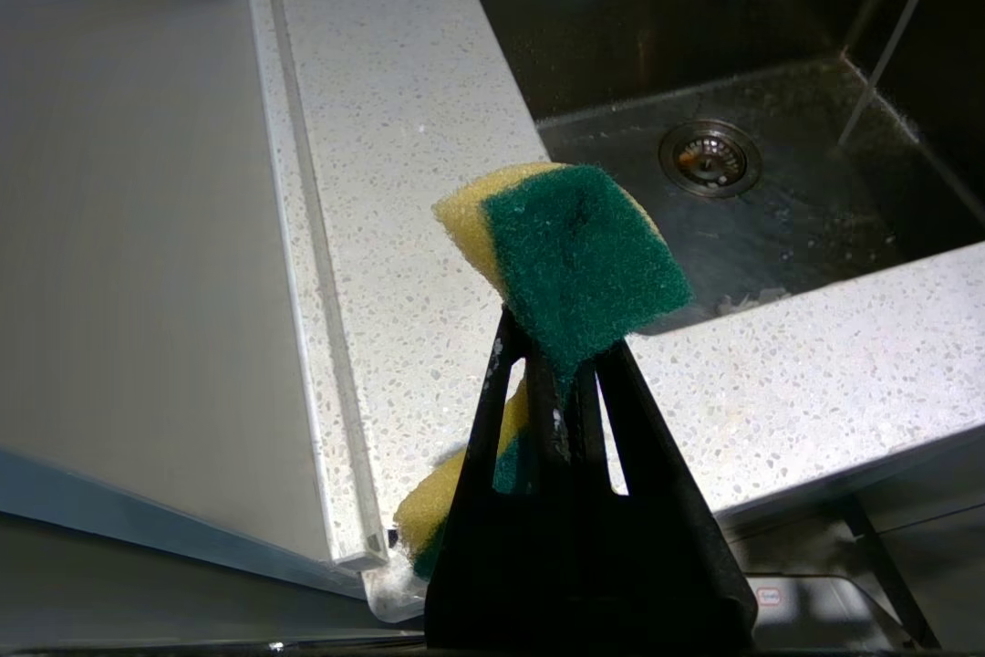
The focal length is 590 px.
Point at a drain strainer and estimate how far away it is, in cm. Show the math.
Position in the image: (710, 156)
Edges: (659, 158), (760, 158)
Span in the image = 760 − 659 = 101 px
Real span ≈ 11.3 cm
Depth = focal length × real span ÷ span in the image = 590 × 11.3 ÷ 101 = 66.0 cm
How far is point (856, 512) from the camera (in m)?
1.03
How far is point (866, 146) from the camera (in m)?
0.67
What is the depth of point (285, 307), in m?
0.28
